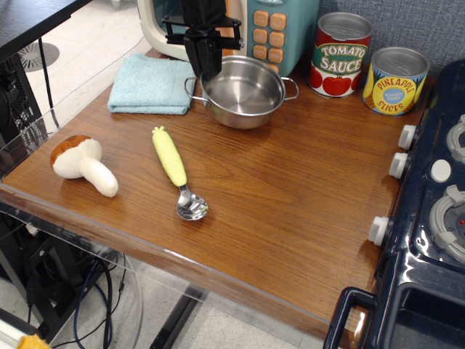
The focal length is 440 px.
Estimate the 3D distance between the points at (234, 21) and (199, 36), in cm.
5.2
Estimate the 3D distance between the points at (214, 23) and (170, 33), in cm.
7.1
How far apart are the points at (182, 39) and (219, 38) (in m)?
0.05
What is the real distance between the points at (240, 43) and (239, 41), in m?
0.004
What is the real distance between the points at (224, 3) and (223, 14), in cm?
1.3
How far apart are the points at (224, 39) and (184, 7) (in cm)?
5.4
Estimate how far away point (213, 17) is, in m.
0.48
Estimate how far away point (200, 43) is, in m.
0.50
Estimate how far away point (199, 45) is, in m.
0.50
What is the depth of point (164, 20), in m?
0.51
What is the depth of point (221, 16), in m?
0.49
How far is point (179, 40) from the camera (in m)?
0.51
